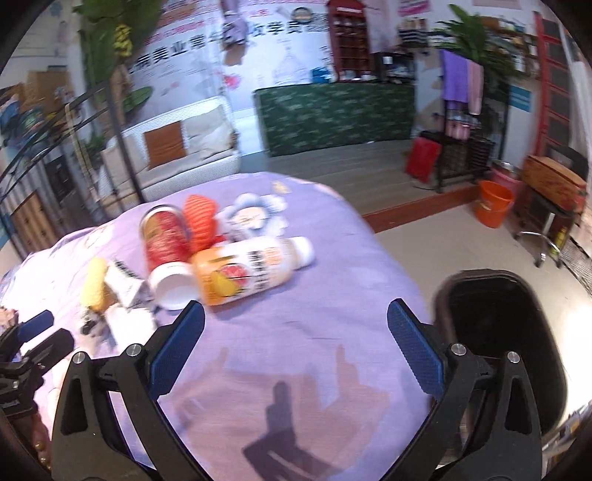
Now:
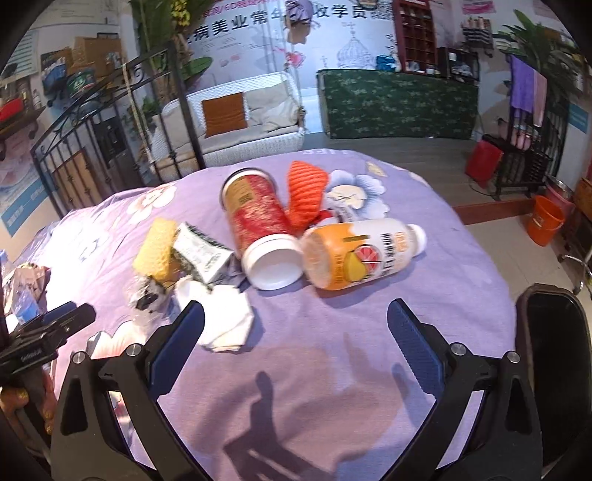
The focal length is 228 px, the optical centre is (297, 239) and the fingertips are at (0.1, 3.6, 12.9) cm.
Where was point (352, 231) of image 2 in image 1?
[220, 253]
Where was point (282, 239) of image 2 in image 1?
[174, 266]
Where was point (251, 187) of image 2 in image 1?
[158, 223]
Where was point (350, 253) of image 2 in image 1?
[215, 272]
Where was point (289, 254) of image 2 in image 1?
[181, 278]
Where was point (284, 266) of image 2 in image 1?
[182, 288]
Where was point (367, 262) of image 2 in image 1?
[234, 278]
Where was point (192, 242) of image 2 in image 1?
[117, 275]
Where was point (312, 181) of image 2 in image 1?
[201, 212]
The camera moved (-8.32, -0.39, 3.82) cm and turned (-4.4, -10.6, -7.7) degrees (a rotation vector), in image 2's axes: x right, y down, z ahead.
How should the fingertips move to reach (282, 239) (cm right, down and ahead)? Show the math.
In image 1: (174, 266)
Lens distortion: too large to triangulate
Depth ≈ 21.6 cm
Right of the camera = (x - centre x) * depth / focal length = (282 - 297) * 21.6 / 228 = -1.4 cm
Down from the camera = (y - centre y) * depth / focal length = (239 - 239) * 21.6 / 228 = 0.0 cm
Offset = (right, down, depth) - fingertips = (-1.4, 0.0, 21.6) - (0.1, 3.6, 12.9) = (-1.5, -3.6, 8.7) cm
If I closed now, would that point be between the fingertips? no
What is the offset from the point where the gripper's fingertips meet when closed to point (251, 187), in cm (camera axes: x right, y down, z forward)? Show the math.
In image 1: (158, 223)
Lens distortion: too large to triangulate
Depth ≈ 28.2 cm
Right of the camera ≈ -5.9 cm
Down from the camera ≈ -6.8 cm
Offset = (right, down, depth) - fingertips = (-5.9, -6.8, 28.2) - (0.1, 3.6, 12.9) = (-6.0, -10.4, 15.3) cm
If I closed now, would that point be between the fingertips? no
